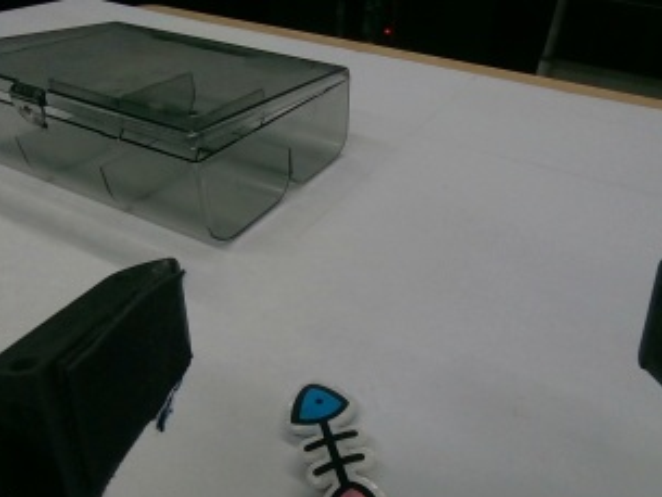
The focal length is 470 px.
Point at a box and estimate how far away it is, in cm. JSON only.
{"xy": [174, 124], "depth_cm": 17.9}
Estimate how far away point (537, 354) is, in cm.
17.1
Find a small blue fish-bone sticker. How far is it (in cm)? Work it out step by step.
Pixel: (322, 404)
Edges: (300, 404), (348, 404)
Apparent size = 348 − 300 = 48 px
Actual size ≈ 1.5 cm
Distance = focal length × actual size ÷ apparent size = 470 × 1.5 ÷ 48 = 14.7 cm
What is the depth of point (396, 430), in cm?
14.4
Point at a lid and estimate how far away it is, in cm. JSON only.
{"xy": [59, 59], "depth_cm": 28.7}
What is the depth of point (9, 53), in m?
0.265
